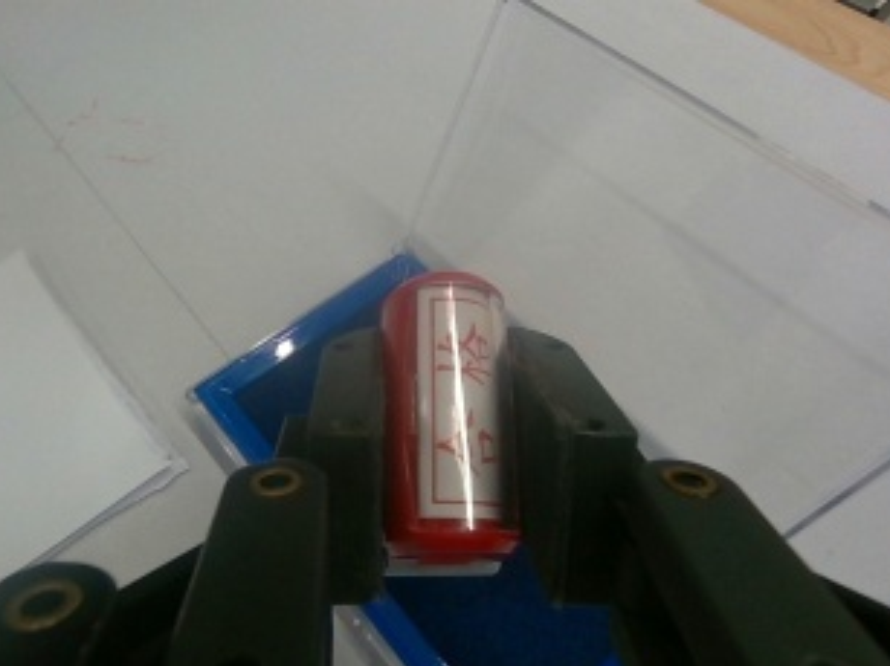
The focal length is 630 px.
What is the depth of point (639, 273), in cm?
22.7
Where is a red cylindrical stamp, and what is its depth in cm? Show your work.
Location: (442, 314)
Edge pixels: (448, 273), (452, 562)
Size in the image = sqrt((452 - 448)**2 + (562 - 273)**2) = 289 px
Real size ~ 4.3 cm
Depth = focal length * real size / size in the image = 630 * 4.3 / 289 = 9.4 cm
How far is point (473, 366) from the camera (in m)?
0.093
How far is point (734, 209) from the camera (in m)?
0.244
